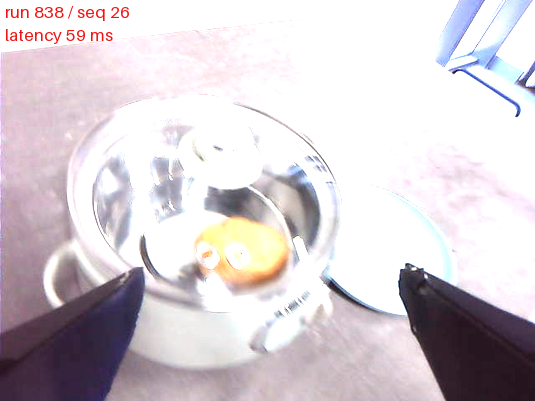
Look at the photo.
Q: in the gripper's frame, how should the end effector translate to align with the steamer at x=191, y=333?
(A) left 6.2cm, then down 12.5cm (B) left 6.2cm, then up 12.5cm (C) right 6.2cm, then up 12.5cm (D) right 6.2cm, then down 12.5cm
A
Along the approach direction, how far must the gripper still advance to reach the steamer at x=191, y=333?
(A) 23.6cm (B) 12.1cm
B
